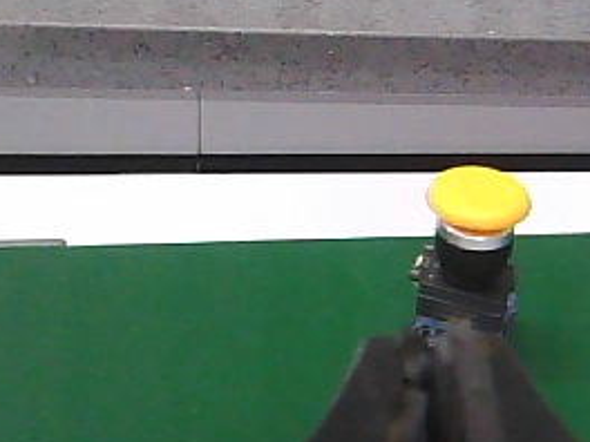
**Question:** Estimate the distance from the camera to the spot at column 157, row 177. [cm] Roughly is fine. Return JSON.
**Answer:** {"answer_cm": 66}

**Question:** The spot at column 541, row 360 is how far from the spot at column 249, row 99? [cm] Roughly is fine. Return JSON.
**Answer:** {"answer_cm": 29}

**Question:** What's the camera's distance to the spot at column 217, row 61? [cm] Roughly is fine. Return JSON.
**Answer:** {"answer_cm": 63}

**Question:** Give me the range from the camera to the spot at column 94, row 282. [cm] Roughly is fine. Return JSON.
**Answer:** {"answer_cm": 46}

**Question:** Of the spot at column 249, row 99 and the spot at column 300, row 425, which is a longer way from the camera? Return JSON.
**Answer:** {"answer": "spot at column 249, row 99"}

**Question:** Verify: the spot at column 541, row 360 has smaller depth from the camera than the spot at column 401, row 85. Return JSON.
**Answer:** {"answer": true}

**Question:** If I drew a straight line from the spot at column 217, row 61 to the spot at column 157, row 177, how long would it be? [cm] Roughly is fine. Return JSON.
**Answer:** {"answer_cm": 8}

